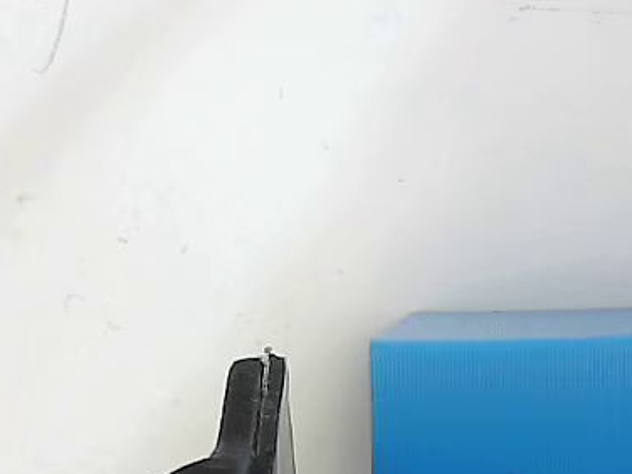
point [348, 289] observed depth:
0.17 m.
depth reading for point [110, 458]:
0.18 m.
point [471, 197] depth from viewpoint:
0.17 m.
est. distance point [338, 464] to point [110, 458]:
0.04 m.
